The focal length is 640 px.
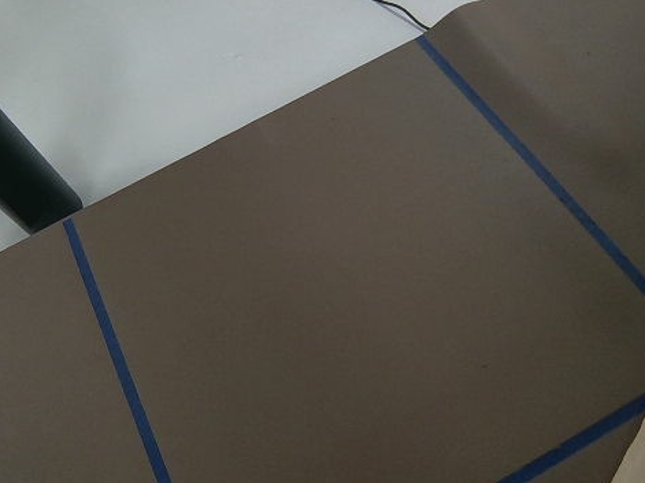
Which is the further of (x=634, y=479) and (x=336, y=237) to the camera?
(x=336, y=237)

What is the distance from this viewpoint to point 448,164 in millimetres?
584

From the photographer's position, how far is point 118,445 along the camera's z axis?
503 mm

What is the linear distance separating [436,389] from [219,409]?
171mm

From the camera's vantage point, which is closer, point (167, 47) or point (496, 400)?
point (496, 400)

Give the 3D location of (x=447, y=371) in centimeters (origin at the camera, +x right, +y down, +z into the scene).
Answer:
(9.6, 10.1, 49.7)

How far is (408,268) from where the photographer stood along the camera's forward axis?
21.29 inches

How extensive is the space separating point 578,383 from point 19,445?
443mm

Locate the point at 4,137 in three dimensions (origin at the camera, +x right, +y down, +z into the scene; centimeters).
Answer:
(-30.2, -9.9, 59.8)

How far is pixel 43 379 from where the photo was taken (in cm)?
53.7

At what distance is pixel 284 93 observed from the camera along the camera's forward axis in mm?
784

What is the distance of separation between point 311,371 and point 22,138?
378mm

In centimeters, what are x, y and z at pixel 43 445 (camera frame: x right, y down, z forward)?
(-22.7, 16.6, 51.1)

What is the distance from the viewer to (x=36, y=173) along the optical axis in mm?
645

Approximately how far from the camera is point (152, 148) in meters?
0.769

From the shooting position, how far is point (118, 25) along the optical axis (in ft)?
2.883

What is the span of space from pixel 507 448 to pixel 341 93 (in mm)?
364

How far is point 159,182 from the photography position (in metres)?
0.617

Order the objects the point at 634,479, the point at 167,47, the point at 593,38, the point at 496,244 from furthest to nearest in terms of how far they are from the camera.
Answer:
the point at 167,47
the point at 593,38
the point at 496,244
the point at 634,479

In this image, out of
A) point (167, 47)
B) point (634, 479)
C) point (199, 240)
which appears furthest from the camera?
point (167, 47)

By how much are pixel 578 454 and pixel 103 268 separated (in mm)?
422

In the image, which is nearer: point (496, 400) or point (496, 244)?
point (496, 400)

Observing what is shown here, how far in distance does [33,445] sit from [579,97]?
0.567 metres
